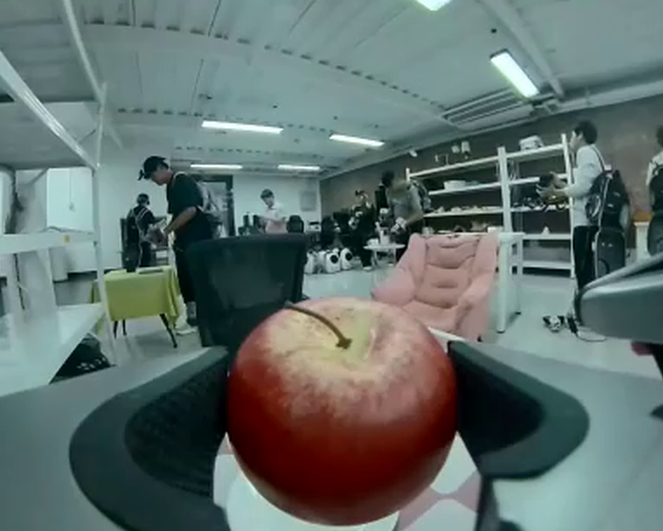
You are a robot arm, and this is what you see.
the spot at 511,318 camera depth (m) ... 2.15
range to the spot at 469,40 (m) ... 1.96
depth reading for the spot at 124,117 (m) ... 2.87
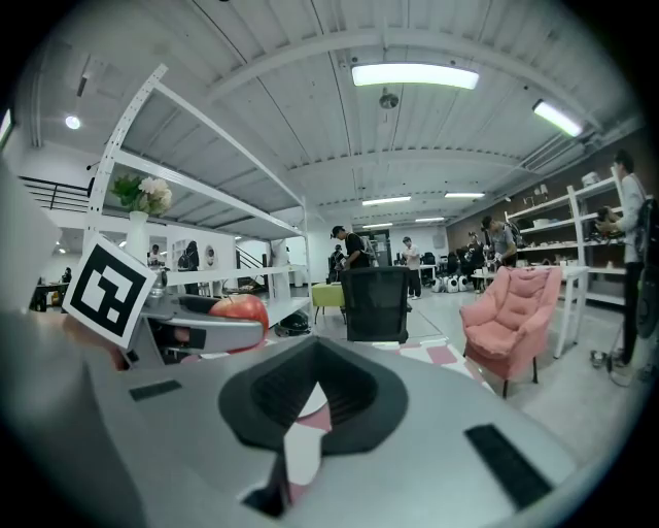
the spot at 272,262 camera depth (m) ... 2.22
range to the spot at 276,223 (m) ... 1.37
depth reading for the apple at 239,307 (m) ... 0.17
